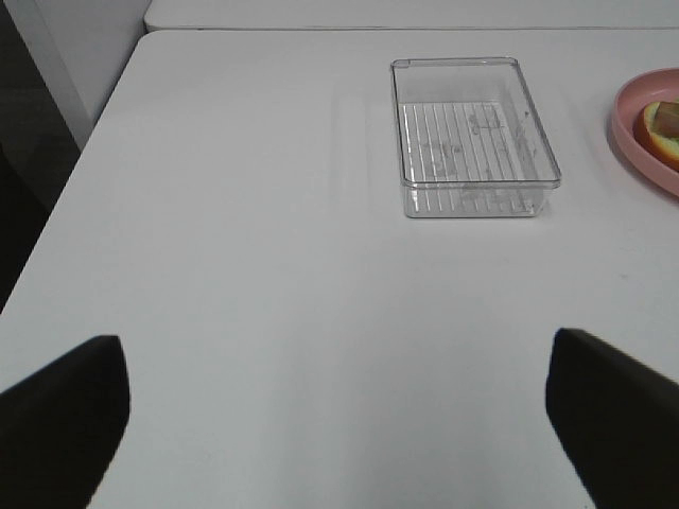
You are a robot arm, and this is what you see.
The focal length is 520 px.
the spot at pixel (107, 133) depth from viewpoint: 0.56 m
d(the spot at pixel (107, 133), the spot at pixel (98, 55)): 0.09 m
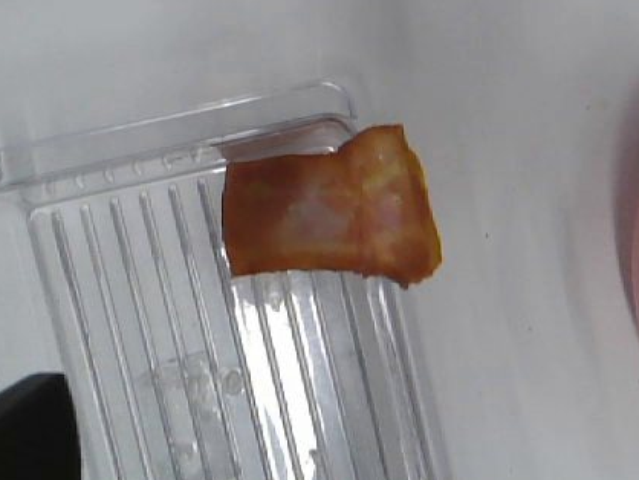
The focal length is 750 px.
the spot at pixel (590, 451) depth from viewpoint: 0.29 m
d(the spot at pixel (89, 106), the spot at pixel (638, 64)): 0.21 m
